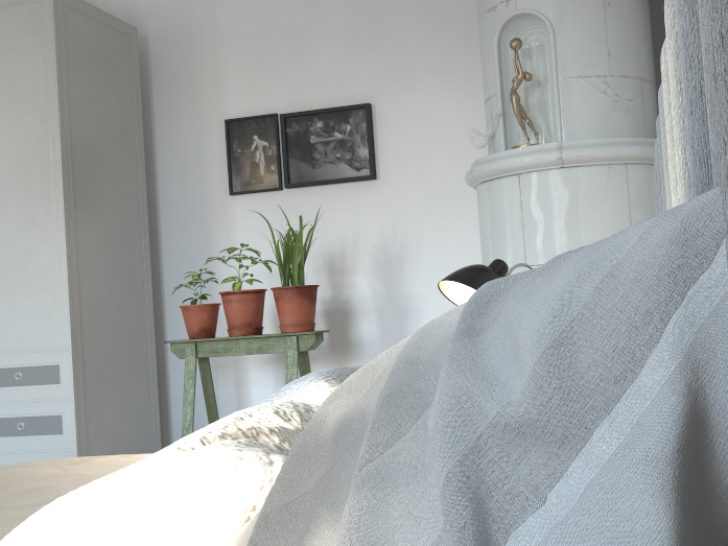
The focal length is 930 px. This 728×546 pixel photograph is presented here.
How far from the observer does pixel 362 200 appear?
13.2 ft

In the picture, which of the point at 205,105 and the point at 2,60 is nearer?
the point at 2,60

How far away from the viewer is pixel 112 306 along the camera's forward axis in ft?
12.7

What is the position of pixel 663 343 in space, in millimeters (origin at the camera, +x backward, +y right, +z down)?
(-354, 117, 28)

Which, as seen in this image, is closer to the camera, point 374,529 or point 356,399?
point 374,529

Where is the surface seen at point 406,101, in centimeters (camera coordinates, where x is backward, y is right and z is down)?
(-398, 19, -74)

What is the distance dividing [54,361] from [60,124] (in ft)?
2.96

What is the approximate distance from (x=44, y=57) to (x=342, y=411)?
3476 mm

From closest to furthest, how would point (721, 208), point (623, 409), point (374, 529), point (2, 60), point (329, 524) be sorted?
point (721, 208) → point (623, 409) → point (374, 529) → point (329, 524) → point (2, 60)

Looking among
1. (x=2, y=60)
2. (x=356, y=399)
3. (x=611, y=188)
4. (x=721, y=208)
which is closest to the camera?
(x=721, y=208)

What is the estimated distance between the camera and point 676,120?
25.6 inches

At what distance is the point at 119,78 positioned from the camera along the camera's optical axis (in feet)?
13.3

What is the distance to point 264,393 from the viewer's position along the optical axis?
163 inches

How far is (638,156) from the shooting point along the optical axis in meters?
2.98

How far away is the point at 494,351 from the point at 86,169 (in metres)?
3.57

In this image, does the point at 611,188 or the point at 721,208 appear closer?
the point at 721,208

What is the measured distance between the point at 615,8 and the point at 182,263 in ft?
7.29

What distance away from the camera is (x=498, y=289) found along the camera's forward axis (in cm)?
46

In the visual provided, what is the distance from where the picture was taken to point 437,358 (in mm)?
466

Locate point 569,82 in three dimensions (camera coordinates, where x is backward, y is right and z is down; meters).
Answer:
(-3.06, 0.69, -0.64)

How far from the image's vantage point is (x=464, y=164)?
12.8 feet

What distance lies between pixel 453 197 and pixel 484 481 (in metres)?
3.55

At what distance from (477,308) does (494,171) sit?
8.94 feet
